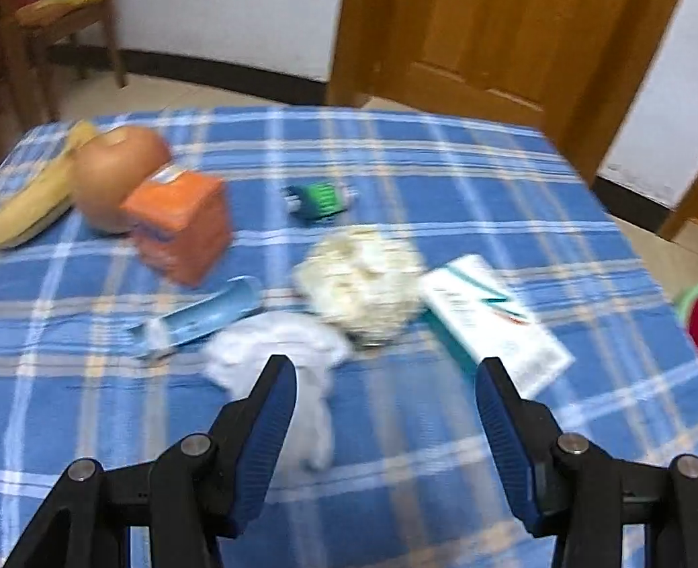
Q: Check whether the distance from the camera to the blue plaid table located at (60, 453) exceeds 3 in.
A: Yes.
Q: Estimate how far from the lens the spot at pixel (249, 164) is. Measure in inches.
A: 11.9
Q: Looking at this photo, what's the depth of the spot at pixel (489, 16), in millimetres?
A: 1136
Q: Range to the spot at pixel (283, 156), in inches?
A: 12.4
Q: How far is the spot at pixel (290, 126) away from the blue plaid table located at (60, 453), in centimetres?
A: 30.3
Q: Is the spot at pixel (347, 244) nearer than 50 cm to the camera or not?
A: Yes.
